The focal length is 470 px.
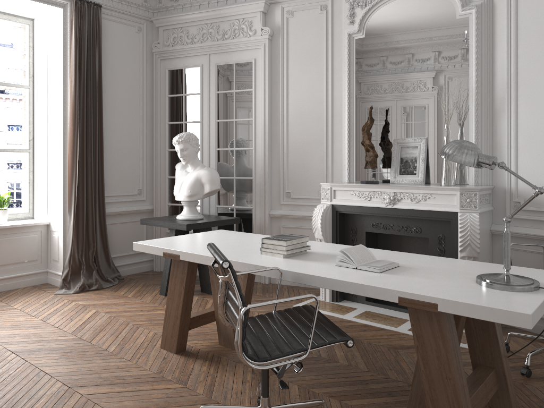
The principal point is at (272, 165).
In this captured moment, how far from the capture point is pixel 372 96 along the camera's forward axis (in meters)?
4.67

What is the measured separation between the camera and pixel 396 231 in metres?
4.23

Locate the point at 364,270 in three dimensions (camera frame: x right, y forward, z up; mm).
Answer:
(498, 2520, -560)

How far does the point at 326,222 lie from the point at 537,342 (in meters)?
1.93

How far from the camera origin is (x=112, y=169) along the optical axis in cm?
552

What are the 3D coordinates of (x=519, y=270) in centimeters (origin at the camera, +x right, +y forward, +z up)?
(133, 252, -56)

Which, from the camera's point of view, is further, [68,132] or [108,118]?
[108,118]

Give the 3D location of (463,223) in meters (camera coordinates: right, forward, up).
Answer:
(1.48, 3.64, -0.45)

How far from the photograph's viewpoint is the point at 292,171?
517 cm

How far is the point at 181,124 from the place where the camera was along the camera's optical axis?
5702mm

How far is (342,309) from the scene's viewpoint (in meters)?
4.28

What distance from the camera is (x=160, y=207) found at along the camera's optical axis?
5.82 metres

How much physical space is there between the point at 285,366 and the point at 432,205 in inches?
90.5

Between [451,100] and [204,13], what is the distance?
298 cm

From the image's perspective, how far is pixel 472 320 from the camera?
2.61m

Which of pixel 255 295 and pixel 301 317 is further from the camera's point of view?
pixel 255 295

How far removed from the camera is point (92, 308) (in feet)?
14.1

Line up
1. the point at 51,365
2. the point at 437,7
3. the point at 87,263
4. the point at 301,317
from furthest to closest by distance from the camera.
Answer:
the point at 87,263 → the point at 437,7 → the point at 51,365 → the point at 301,317

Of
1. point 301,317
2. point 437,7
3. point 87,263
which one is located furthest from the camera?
point 87,263

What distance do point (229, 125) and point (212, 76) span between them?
2.05ft

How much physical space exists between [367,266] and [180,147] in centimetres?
284

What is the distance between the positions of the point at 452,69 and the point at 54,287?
459 cm
